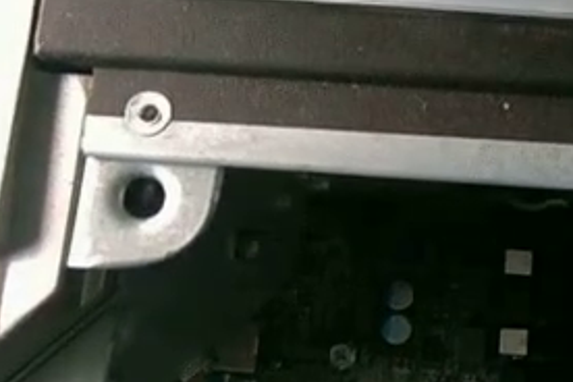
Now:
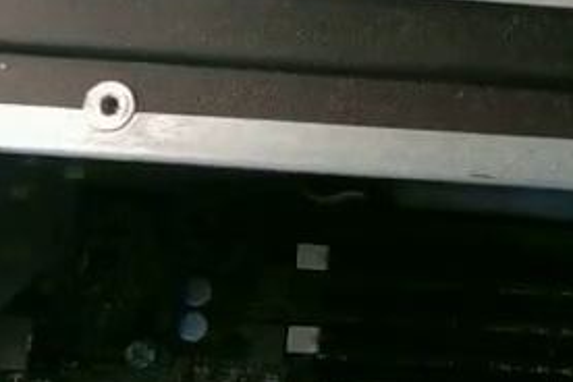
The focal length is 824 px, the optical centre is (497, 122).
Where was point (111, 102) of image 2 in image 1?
out of view
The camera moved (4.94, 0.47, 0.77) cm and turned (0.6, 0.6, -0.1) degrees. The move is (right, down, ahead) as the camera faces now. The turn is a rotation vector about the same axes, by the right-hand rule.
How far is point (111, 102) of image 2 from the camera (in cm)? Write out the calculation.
Same point in image 1: out of view, so can't triangulate
Depth by eye ~ 8.2 cm
